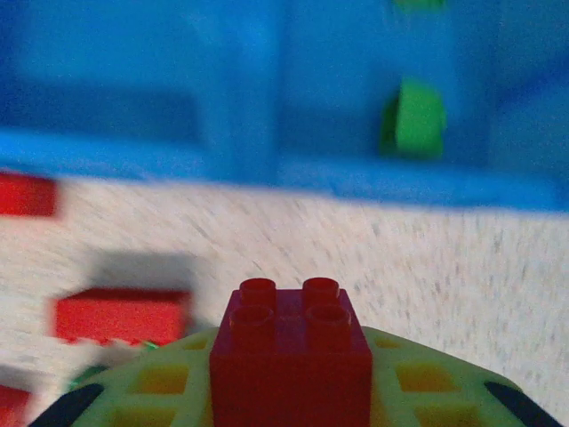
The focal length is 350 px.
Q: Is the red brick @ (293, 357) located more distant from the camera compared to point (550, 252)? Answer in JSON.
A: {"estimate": false}
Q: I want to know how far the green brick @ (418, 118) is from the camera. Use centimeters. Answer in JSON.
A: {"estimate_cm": 17.6}
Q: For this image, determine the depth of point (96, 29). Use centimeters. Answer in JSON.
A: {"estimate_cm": 19.9}
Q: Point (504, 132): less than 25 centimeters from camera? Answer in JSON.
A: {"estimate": true}
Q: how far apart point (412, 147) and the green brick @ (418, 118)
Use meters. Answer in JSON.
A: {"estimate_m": 0.014}
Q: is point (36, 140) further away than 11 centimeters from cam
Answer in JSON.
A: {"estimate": true}
